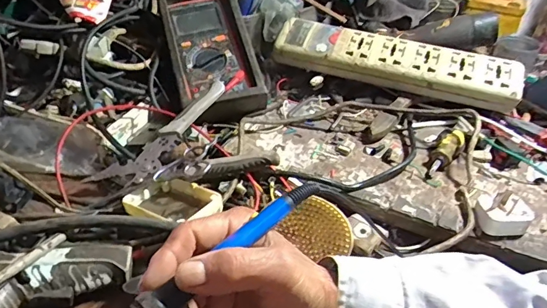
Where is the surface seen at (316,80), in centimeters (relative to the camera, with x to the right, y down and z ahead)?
(6.1, -10.3, 63.8)

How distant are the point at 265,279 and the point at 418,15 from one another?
0.716 meters

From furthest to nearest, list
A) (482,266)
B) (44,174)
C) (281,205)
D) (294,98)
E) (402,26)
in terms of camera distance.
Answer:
(402,26) > (294,98) > (44,174) > (482,266) > (281,205)

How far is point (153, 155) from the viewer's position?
1.622 ft

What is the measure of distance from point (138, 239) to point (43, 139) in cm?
18.9

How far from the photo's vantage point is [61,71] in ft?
1.861

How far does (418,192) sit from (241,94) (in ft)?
0.803

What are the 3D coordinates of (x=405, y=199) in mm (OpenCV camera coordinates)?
(144, 49, 493)

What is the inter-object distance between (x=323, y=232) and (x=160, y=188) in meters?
0.183

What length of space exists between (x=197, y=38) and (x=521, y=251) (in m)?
0.462

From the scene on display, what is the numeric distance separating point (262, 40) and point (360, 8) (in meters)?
0.207

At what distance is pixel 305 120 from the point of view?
23.87 inches

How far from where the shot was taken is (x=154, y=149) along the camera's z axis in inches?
19.61

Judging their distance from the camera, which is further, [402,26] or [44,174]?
[402,26]

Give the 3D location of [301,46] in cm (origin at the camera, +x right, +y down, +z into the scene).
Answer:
(4.0, -15.6, 65.5)

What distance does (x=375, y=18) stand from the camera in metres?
0.841

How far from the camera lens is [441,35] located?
2.380 feet

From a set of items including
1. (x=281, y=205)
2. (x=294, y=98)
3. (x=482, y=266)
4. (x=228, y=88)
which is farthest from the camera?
(x=294, y=98)

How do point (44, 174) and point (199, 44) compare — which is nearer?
point (44, 174)

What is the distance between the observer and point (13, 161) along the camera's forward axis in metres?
0.512

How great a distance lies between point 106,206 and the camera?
0.456 meters

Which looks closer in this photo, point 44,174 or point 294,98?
point 44,174

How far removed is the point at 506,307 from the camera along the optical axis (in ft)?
1.119
